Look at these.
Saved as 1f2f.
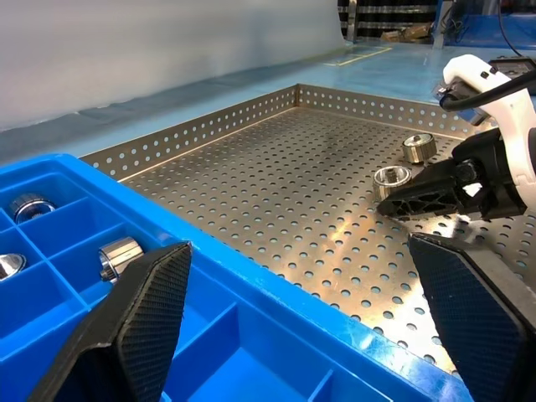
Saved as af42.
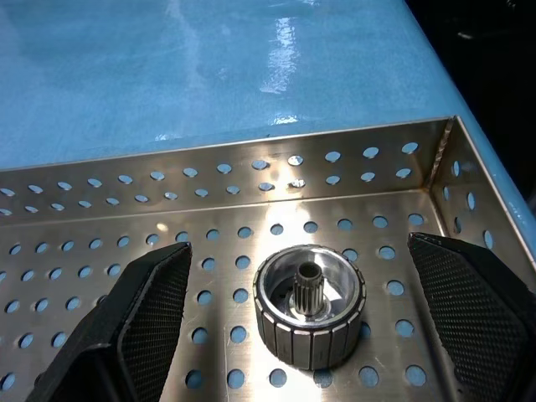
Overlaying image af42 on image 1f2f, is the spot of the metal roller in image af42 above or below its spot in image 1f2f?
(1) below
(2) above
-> 1
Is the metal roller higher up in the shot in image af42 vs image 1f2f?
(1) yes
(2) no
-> 2
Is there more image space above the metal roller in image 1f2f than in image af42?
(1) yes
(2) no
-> 2
